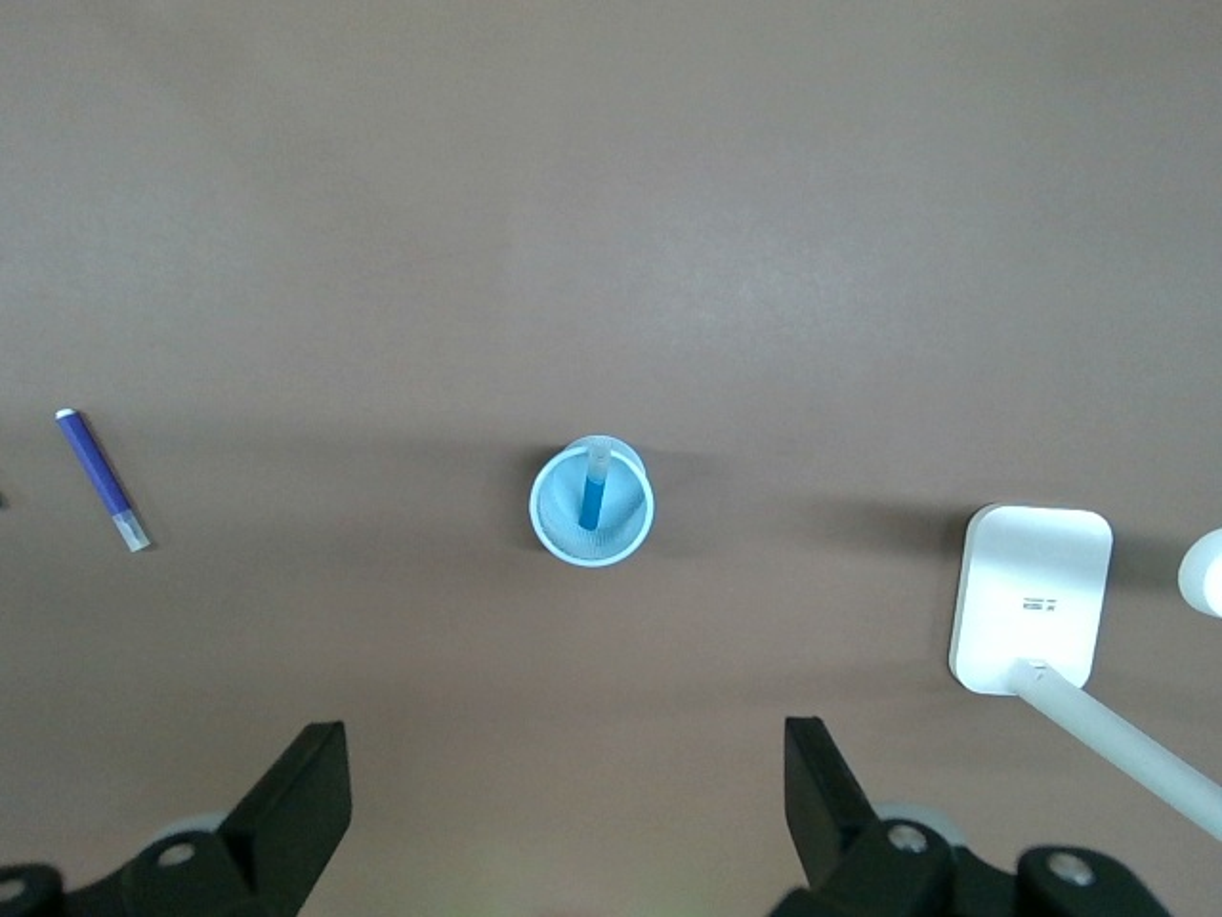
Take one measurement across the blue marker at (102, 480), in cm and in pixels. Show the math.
Physical size ≈ 13.1 cm
Opposite edges: (64, 410), (140, 549)
Size in pixels = √((140 - 64)² + (549 - 410)²) = 158 px
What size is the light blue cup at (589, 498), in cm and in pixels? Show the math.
Physical size ≈ 9.5 cm
Opposite edges: (565, 450), (619, 558)
Size in pixels = √((619 - 565)² + (558 - 450)²) = 121 px
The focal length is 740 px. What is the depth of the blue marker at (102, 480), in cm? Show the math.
Depth = focal length · physical size / size in pixels = 740 · 13.1 / 158 = 61.4 cm
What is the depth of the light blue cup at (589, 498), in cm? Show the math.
Depth = focal length · physical size / size in pixels = 740 · 9.5 / 121 = 58.1 cm
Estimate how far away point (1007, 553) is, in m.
0.614
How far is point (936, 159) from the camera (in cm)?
58.0
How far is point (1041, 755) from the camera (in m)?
0.658
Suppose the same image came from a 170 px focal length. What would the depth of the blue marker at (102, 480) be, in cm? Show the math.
Depth = focal length · physical size / size in pixels = 170 · 13.1 / 158 = 14.1 cm
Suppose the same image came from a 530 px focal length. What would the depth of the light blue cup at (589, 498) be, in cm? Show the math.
Depth = focal length · physical size / size in pixels = 530 · 9.5 / 121 = 41.6 cm
